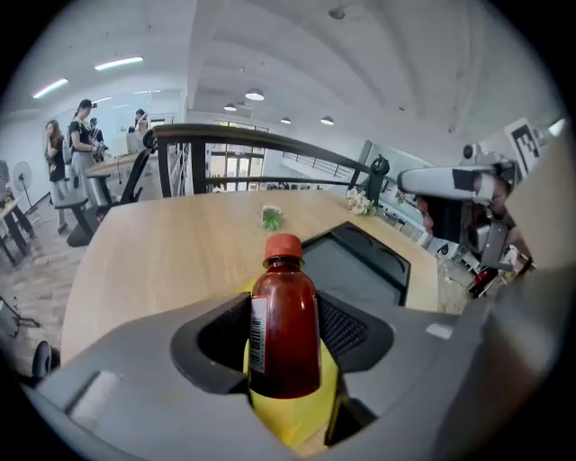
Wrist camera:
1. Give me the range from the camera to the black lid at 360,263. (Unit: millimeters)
253 millimeters
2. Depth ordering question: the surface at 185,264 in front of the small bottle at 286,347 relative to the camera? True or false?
False
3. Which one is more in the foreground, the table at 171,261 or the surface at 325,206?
The table at 171,261
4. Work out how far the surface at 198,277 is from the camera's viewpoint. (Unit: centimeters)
22.2 centimeters
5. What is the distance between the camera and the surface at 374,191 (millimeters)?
1128 millimeters
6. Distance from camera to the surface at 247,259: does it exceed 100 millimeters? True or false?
True
